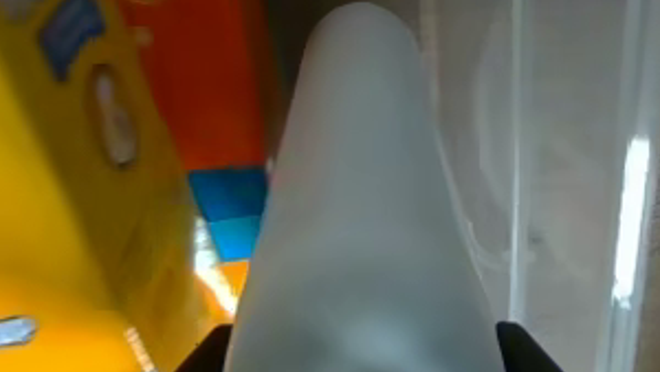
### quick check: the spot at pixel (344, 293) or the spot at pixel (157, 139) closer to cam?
the spot at pixel (344, 293)

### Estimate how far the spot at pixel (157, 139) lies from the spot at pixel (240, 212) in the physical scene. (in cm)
around 2.6 cm

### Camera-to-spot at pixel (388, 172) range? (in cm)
around 9.7 cm

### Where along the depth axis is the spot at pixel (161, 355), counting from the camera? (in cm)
around 11.2 cm

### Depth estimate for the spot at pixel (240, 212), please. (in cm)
around 14.4 cm

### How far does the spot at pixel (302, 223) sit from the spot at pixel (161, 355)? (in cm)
around 3.6 cm

